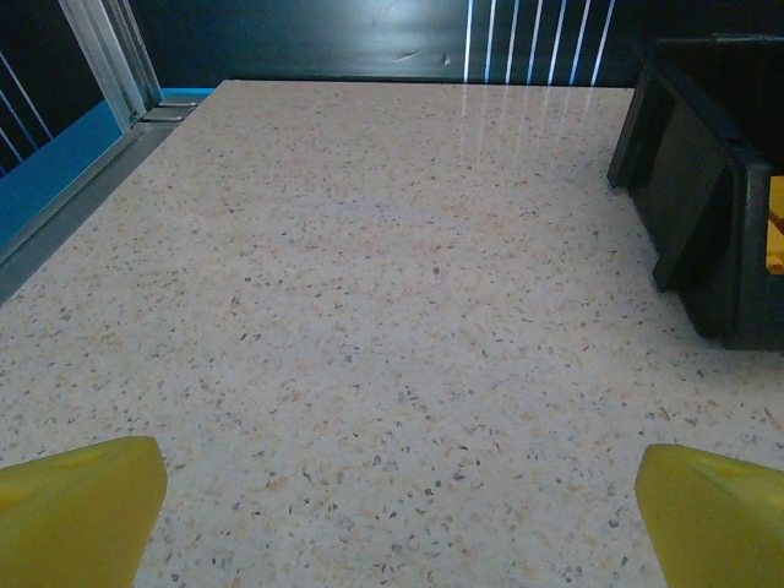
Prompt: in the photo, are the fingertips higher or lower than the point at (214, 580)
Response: higher

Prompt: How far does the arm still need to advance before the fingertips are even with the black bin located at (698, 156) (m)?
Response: 0.142 m

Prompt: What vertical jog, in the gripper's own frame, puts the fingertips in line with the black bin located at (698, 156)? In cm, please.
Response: up 3.3 cm

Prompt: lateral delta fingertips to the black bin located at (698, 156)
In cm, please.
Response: right 12.8 cm

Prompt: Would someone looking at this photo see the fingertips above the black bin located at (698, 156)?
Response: no

